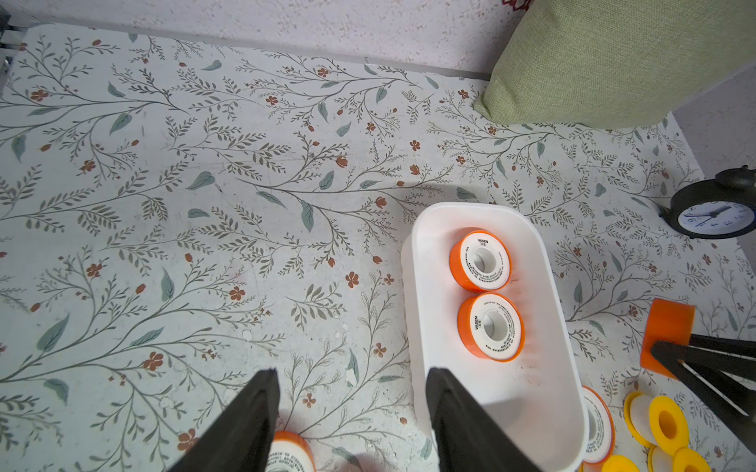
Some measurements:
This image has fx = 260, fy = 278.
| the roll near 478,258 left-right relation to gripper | right |
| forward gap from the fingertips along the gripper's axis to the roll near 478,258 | 21 cm |
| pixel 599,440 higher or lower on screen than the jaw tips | lower |
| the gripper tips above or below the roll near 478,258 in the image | below |
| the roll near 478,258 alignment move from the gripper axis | 15 cm right, 8 cm down |
